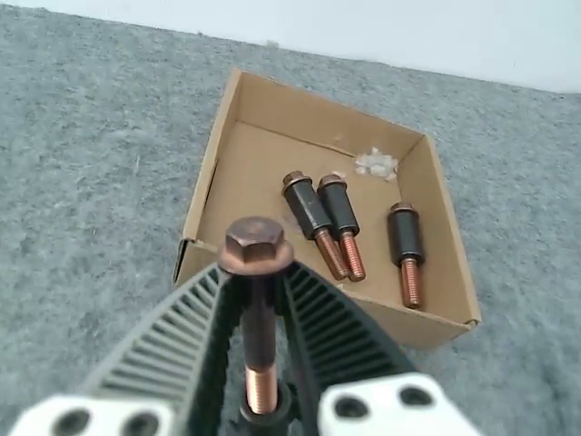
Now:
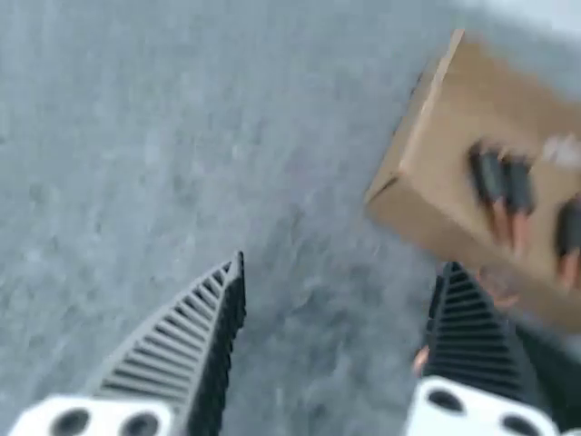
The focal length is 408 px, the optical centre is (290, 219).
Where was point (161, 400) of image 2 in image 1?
on the gripper
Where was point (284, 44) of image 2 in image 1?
[49, 131]
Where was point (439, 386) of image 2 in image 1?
on the gripper
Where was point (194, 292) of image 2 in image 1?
on the gripper
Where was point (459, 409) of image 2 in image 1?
on the gripper
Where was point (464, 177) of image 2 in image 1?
[285, 217]
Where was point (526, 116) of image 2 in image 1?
[330, 141]
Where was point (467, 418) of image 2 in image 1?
on the gripper
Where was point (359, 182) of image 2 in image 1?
[166, 257]
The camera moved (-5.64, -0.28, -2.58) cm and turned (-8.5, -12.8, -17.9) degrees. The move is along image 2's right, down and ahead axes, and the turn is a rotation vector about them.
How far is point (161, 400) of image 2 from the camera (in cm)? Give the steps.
Match in image 1: it moves with the camera, so can't triangulate
Depth ≈ 7.9 cm
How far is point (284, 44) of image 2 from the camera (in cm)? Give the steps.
Match in image 1: (49, 131)
Lens distortion: small
Without the rotation = (49, 131) rotated by (8.5, 12.8, 17.9) degrees = (194, 22)
Parallax in x = 194 - 284 = -90 px
Pixels from centre = 194 - 290 = -96 px
Depth = (focal length * move right - pixels from centre * move ahead) / parallax = (408 * (-5.64) - (-96) * (-2.58)) / (-90) = (-2301.12 - 247.68) / (-90) = -2548.8 / (-90) = 28.3 cm
